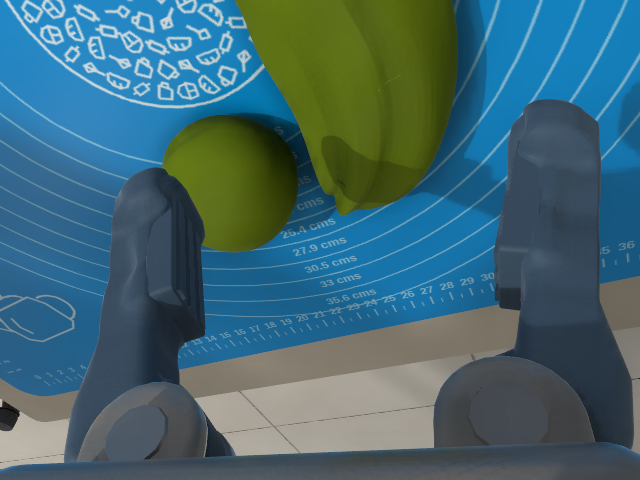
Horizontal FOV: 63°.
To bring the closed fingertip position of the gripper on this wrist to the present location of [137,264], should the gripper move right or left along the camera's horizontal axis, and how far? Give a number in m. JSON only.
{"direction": "left", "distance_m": 0.041}

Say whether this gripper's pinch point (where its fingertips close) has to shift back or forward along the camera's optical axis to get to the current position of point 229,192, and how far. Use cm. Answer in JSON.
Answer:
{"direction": "forward", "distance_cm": 5.7}

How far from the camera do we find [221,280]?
26.7 centimetres

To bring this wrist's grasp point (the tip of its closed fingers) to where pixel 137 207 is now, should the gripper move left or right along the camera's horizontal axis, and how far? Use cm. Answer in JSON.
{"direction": "left", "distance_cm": 4.5}

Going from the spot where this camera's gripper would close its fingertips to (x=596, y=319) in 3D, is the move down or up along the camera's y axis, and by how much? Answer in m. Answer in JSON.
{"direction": "down", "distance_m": 0.026}

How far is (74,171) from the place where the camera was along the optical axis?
0.224 meters

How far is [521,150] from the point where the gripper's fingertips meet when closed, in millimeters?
41

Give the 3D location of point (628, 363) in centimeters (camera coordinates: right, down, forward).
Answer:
(45.0, 18.0, 75.9)

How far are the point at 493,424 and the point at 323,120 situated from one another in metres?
0.121

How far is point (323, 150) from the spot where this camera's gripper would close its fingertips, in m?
0.058

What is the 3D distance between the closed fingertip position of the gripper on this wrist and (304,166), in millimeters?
93

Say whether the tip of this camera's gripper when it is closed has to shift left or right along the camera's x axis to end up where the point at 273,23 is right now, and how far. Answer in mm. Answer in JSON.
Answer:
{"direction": "left", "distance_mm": 18}

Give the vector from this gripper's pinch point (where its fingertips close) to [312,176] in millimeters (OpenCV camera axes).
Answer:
(-8, -11, 94)

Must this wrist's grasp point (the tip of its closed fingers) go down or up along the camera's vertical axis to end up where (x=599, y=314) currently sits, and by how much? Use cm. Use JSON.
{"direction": "down", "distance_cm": 2.6}

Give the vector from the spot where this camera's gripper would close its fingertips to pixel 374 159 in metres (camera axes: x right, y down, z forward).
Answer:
(0.013, -0.011, 0.049)

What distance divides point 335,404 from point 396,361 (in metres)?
0.641

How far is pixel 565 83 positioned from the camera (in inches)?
7.07

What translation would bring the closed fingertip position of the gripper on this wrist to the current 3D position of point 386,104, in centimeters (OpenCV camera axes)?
(1.5, -2.5, 3.4)

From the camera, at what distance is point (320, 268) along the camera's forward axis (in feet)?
0.836

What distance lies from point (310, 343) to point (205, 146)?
15.7 centimetres
